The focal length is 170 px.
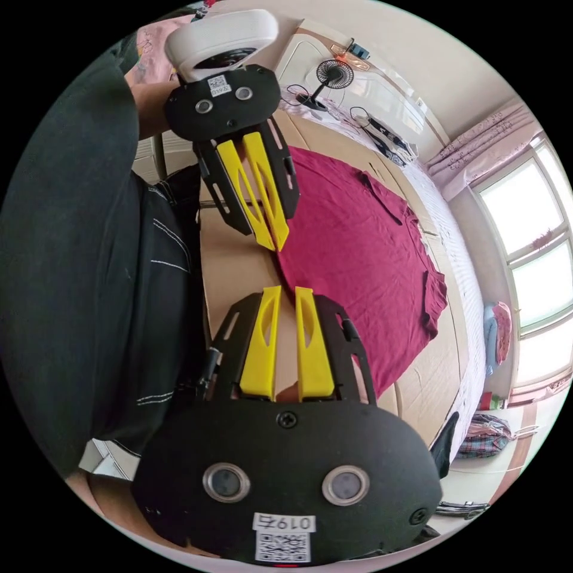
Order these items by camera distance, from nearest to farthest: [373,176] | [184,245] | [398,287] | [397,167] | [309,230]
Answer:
1. [184,245]
2. [309,230]
3. [398,287]
4. [373,176]
5. [397,167]

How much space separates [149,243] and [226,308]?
0.545 feet

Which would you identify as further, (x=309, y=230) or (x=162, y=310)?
(x=309, y=230)

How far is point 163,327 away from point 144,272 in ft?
0.29

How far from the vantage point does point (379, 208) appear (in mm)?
541

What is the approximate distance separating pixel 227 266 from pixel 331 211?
30.7 cm

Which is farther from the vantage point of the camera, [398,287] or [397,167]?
[397,167]

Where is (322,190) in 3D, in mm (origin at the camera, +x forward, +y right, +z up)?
(430, 104, 273)

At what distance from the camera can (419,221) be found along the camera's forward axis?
0.76 meters

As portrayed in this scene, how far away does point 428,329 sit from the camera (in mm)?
444

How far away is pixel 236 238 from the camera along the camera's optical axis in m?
0.31

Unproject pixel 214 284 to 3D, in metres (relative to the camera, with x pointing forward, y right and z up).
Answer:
(0.275, -0.124, 0.004)

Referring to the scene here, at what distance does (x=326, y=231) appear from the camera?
388mm

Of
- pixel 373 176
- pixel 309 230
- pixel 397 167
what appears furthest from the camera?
pixel 397 167

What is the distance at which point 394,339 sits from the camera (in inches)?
14.61

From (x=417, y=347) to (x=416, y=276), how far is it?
0.26 m

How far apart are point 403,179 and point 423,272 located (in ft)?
2.92

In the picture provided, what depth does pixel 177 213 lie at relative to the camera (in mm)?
339

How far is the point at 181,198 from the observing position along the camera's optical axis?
1.176 ft

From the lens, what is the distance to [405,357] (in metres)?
0.37

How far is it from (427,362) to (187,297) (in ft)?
2.39

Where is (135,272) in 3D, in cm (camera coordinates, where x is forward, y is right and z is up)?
(17.8, -21.1, 2.1)
